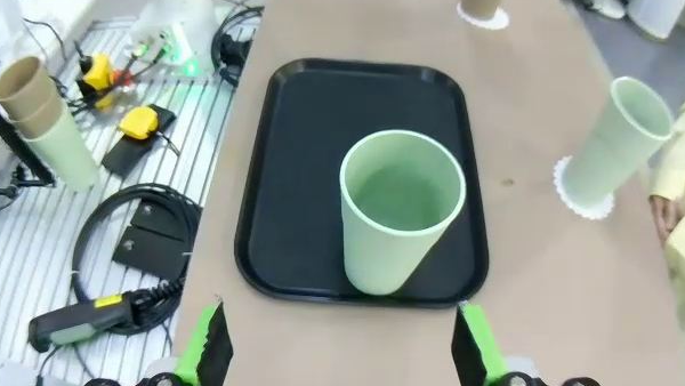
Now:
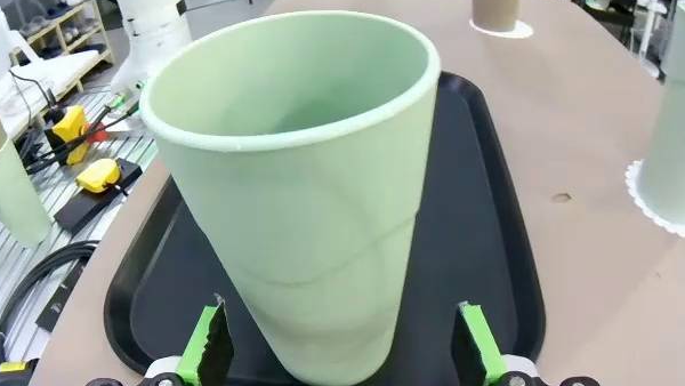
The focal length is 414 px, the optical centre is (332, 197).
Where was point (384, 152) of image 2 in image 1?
[443, 229]
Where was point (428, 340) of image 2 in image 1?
[428, 271]
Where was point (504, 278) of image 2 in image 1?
[468, 236]
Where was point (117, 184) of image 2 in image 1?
[157, 130]
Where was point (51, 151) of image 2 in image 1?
[82, 98]
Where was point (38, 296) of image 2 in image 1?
[103, 235]
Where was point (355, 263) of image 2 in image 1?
[419, 255]
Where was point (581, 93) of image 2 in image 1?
[536, 92]
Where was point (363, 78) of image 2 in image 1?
[423, 166]
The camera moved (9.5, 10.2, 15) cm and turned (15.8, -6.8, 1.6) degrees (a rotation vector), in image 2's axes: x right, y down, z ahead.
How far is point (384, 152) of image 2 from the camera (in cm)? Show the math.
Match in image 1: (443, 229)
Lens distortion: small
Without the rotation = (443, 229) rotated by (-15.8, 6.8, -1.6) degrees = (510, 349)
Parallax in y = 349 - 152 = 197 px
Pixels from centre = 349 - 197 = 152 px
Depth = (focal length * move down - pixels from centre * move ahead) / parallax = (414 * 10.2 - 152 * 15) / 197 = (4222.8 - 2280) / 197 = 1942.8 / 197 = 9.9 cm
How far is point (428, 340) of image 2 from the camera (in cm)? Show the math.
Match in image 1: (428, 271)
Lens distortion: too large to triangulate
Depth: about 20.9 cm
